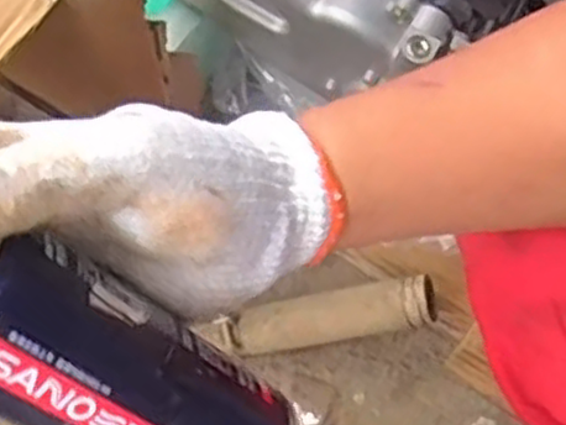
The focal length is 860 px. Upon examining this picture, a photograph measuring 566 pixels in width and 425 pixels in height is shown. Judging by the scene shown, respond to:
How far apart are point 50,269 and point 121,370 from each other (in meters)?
0.04

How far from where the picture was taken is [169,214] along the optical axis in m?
0.28

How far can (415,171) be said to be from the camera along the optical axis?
0.32 m

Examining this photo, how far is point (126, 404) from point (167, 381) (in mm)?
19

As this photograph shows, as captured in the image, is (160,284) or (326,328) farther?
(326,328)

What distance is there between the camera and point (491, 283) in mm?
419

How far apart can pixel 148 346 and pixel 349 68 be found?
41.9 cm

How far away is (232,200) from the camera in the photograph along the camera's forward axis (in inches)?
11.30

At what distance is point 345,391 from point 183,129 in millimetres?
536

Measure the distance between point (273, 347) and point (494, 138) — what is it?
1.499 ft

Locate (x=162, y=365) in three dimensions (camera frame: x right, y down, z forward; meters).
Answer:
(-0.041, 0.052, 0.294)

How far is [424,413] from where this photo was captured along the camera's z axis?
76.9cm

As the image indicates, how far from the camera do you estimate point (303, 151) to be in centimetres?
31.4

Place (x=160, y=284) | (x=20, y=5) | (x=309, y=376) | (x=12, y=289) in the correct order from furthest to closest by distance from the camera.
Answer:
(x=309, y=376) > (x=20, y=5) > (x=160, y=284) > (x=12, y=289)

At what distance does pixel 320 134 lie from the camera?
32.6 cm

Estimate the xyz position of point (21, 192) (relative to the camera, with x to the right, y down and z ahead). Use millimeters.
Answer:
(-75, -6, 247)

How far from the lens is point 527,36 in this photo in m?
0.34

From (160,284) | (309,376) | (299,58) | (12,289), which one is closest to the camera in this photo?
(12,289)

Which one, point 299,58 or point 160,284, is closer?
point 160,284

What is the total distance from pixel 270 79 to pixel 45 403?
1.595ft

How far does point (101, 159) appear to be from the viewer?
0.26 metres

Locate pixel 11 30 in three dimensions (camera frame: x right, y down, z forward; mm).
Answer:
(-161, -108, 516)

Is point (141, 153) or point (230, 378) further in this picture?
point (230, 378)
